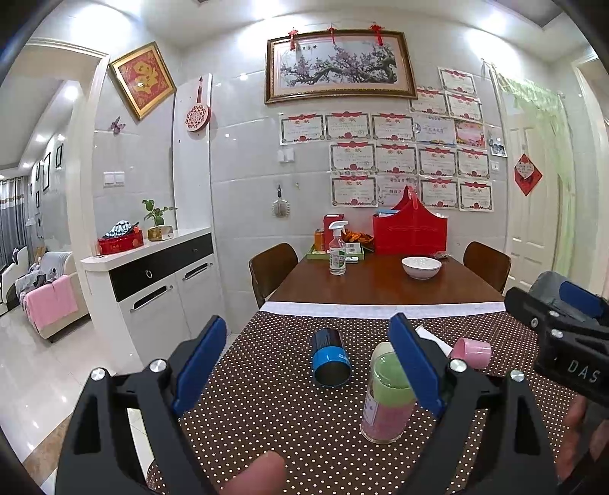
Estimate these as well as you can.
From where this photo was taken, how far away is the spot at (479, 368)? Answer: It's roughly 12.8 in from the lens.
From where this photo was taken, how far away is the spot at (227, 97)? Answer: It's roughly 52.9 in from the lens.
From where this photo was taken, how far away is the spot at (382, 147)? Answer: It's roughly 49.7 in from the lens.
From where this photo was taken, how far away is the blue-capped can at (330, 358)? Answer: It's roughly 14.7 in from the lens.
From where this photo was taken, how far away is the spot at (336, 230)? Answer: It's roughly 37.3 in from the lens.
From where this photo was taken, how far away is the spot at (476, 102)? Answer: It's roughly 39.9 in from the lens.
